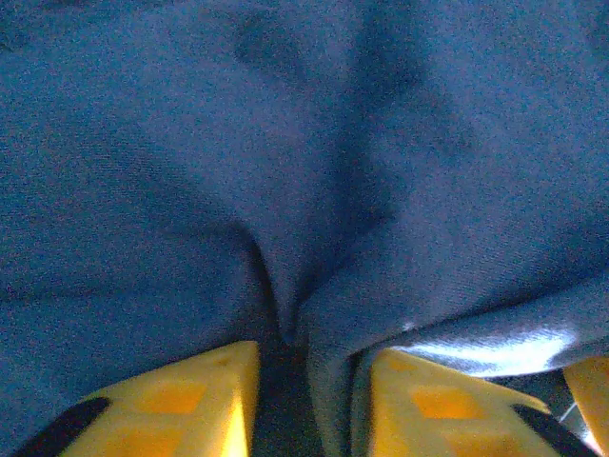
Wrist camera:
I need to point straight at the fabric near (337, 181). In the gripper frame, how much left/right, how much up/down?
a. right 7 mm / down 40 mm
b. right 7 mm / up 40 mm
b

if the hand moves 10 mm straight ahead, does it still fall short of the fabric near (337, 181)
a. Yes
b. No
a

